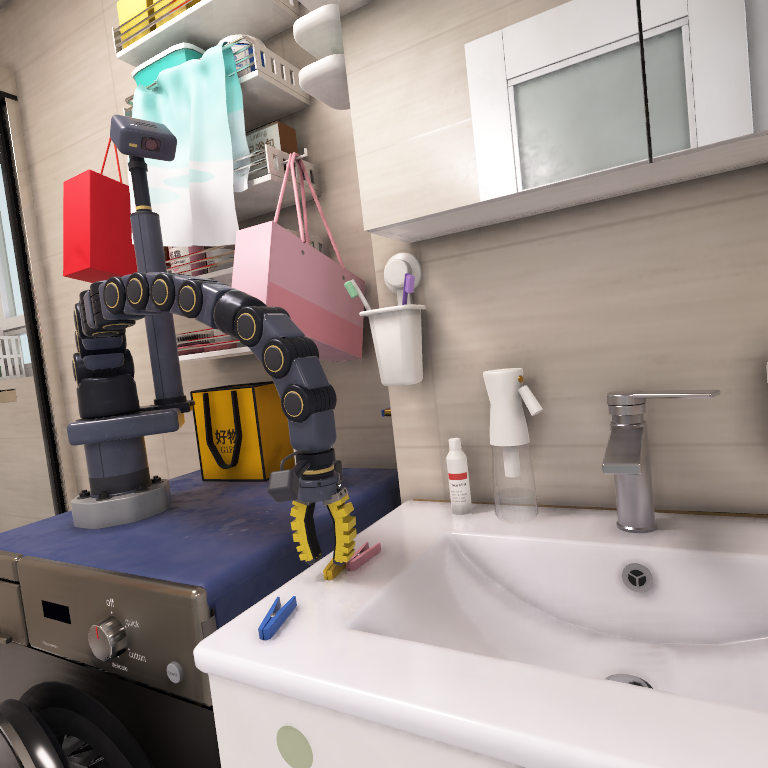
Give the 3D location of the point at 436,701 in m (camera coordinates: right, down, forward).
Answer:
(0.038, 0.231, 0.377)

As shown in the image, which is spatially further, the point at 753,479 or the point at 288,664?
the point at 753,479

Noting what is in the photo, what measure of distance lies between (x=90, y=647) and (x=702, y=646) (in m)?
0.73

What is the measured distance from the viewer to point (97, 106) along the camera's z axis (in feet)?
4.94

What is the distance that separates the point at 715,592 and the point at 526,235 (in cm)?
50.0

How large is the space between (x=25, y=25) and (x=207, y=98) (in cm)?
111.2

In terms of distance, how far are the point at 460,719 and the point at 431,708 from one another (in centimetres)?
2.3

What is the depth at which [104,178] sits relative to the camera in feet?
3.80

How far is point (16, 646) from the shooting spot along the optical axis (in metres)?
0.82

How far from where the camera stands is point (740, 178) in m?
0.62

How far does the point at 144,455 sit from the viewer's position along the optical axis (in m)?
0.97

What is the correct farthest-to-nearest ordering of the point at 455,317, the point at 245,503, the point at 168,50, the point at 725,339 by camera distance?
1. the point at 168,50
2. the point at 245,503
3. the point at 455,317
4. the point at 725,339

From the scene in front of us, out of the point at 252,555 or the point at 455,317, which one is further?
the point at 455,317

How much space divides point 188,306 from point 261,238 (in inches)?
11.23

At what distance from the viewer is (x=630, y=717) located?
0.34 metres

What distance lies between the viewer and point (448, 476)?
0.79m

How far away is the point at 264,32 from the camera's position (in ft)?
3.83

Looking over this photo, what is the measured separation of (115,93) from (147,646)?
4.859 ft

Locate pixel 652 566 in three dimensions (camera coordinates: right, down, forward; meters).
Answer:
(0.306, 0.208, 0.591)

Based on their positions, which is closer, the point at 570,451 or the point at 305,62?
the point at 570,451

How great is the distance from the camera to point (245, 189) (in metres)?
1.04

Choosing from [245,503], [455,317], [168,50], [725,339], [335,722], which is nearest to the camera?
[335,722]

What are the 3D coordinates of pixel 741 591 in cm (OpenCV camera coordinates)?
(37.8, 22.0, 54.9)
